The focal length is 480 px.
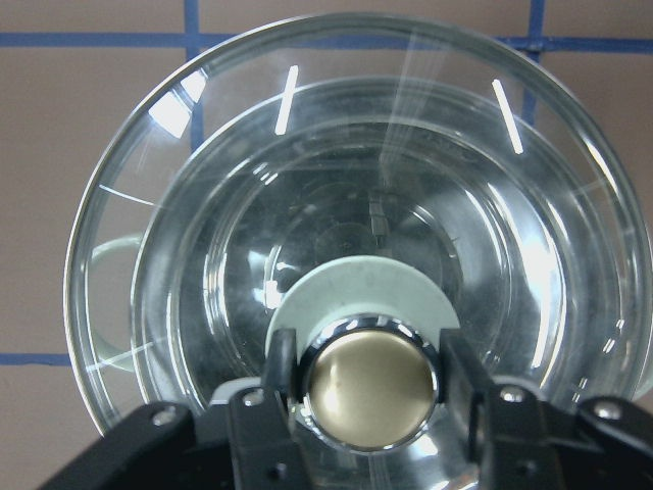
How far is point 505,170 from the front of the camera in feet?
0.661

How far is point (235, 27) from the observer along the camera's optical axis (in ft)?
1.082

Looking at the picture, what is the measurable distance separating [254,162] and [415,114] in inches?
2.74

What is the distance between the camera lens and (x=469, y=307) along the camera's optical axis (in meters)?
0.227

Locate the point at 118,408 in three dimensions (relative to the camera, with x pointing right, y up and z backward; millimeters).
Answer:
(-93, -72, -206)

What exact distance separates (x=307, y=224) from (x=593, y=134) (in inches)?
4.85

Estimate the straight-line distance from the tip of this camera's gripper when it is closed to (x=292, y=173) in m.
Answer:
0.090

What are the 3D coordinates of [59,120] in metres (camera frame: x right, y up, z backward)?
(-0.198, 0.088, -0.342)

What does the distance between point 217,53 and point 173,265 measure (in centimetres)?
9.0

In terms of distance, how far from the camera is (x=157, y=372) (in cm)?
21.4

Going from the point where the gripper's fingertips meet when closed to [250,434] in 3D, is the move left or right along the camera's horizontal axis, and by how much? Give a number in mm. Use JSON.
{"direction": "left", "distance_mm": 29}

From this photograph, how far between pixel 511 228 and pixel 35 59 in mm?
338

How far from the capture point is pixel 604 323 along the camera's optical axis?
8.04 inches

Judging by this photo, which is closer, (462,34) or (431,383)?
(431,383)

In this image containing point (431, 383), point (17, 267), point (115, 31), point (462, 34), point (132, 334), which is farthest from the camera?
point (17, 267)

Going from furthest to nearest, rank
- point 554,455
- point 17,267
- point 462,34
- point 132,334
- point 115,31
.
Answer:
point 17,267 → point 115,31 → point 132,334 → point 462,34 → point 554,455

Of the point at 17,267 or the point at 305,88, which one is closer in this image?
the point at 305,88

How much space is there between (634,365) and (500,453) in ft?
0.480

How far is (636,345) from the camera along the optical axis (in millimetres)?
198

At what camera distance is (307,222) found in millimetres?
217

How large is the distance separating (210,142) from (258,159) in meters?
0.020

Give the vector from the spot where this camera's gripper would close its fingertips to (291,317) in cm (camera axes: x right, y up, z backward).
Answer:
(-2.6, 1.4, -0.1)

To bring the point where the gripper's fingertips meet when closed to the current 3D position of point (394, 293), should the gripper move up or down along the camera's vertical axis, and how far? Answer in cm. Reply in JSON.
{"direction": "up", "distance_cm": 2.2}

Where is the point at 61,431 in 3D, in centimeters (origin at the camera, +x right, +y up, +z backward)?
(-21.9, -15.1, -38.1)

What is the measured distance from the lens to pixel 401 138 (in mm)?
202

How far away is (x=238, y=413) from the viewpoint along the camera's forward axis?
4.09 inches
